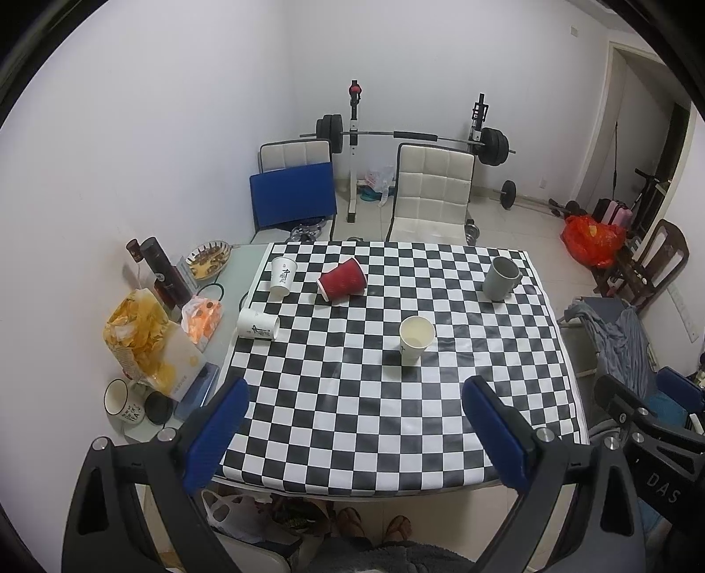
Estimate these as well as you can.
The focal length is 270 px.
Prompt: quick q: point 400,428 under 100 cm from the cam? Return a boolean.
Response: True

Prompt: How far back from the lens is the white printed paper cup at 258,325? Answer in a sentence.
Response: That's 60.3 cm.

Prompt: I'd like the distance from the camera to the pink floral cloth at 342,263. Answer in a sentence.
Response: I don't see a pink floral cloth.

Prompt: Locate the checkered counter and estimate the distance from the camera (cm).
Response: 352,397, 54.3 cm

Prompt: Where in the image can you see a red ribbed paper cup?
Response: 342,279

